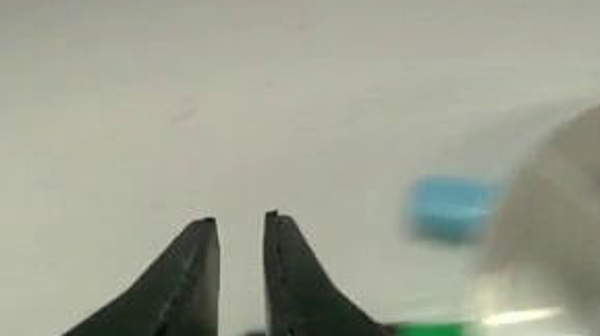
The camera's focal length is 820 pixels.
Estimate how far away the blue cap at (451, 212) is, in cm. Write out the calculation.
True span ≈ 2.7 cm
Opposite edges: (447, 238), (457, 179)
Span in the image = √((457 - 447)² + (238 - 179)²) = 60 px
Distance from the camera = focal length × true span / span in the image = 820 × 2.7 / 60 = 36.9 cm
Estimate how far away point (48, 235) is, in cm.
41.6
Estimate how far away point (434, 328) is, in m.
0.336
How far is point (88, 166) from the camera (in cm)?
43.2
